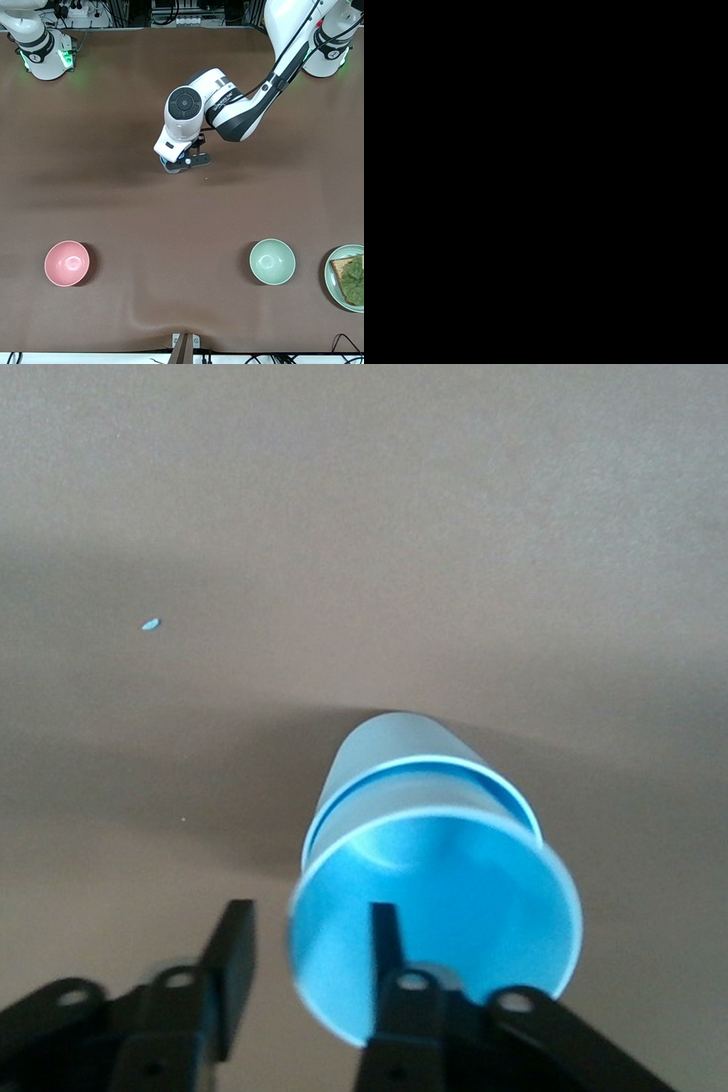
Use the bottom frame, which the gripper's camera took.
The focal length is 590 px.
* **point [417, 1046] camera distance (inches):** 3.6
* **the blue cup @ [426, 887] observed depth (inches):** 9.1
* **d(the blue cup @ [426, 887], point [164, 684]) (inches):** 5.4
